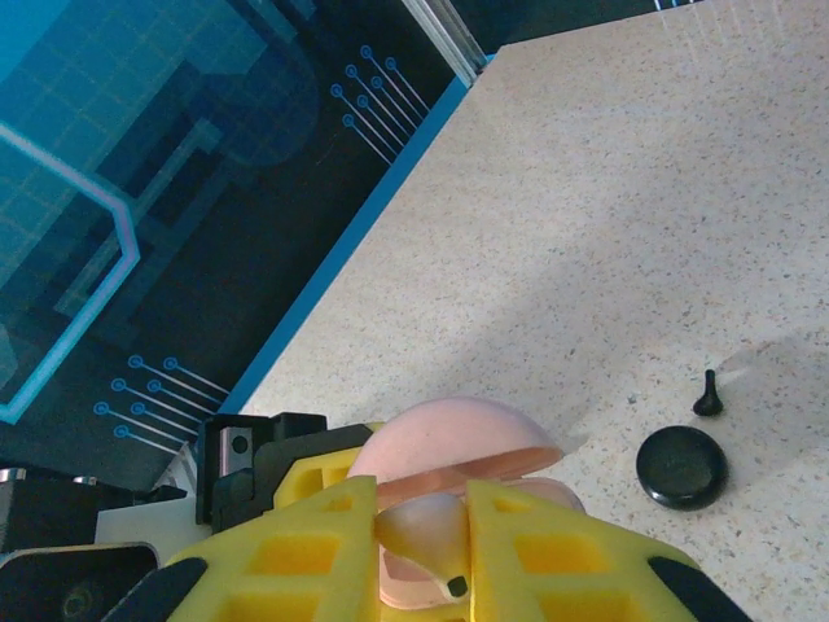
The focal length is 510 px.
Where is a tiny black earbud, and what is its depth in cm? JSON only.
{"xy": [709, 393], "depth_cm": 30.9}
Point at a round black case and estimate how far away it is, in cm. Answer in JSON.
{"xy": [683, 468], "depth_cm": 28.9}
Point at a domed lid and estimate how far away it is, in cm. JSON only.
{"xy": [454, 447], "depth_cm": 10.0}
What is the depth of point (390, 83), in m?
0.774
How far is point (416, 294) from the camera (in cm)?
56.8
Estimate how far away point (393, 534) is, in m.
0.082
